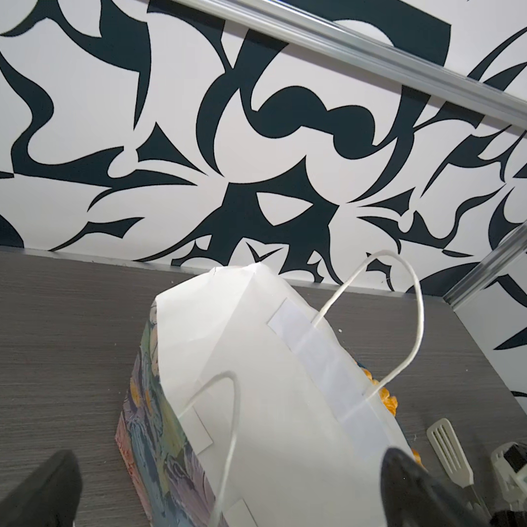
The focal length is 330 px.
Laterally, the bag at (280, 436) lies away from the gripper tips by 0.059 metres right.
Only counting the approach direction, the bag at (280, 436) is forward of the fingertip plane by 0.174 metres.
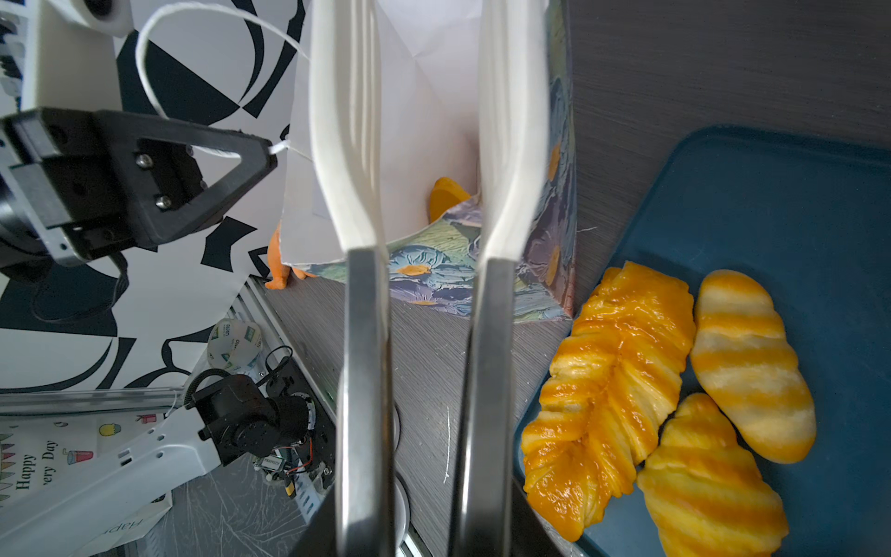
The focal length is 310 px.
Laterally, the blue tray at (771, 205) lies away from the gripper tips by 0.295 metres right.
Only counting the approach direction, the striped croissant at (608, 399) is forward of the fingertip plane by 0.136 metres.
